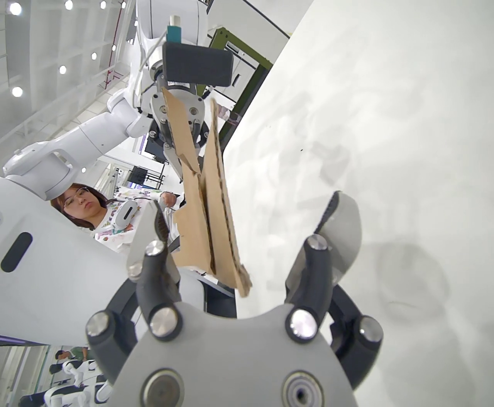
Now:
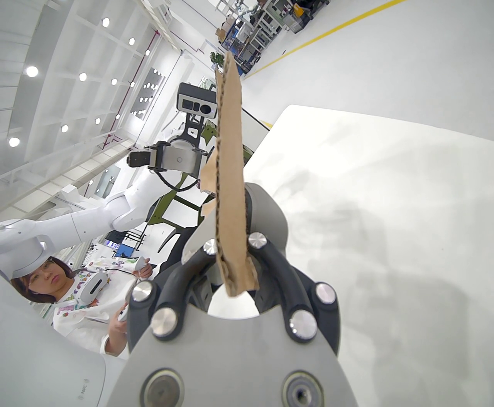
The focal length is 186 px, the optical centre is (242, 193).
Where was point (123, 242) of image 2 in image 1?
[145, 183]
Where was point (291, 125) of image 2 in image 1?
[329, 6]
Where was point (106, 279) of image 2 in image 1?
[136, 206]
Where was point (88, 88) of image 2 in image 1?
[77, 18]
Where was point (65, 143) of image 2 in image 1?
[67, 86]
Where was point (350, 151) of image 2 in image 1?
[413, 17]
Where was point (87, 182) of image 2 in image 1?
hidden
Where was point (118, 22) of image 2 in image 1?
out of view
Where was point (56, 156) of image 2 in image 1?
[62, 101]
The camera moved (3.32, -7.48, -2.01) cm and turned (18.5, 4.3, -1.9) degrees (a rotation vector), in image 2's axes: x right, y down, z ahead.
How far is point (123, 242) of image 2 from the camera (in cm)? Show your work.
Same point in image 1: (145, 183)
Lens distortion: small
With the camera's turn undone = (145, 183) rotated by (-18.5, -4.3, 1.9) degrees = (122, 241)
Parallax in x = 122 - 123 = -1 px, too small to triangulate
Depth ≈ 497.8 cm
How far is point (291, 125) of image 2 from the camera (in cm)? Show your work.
Same point in image 1: (329, 6)
Lens distortion: too large to triangulate
Depth ≈ 53.7 cm
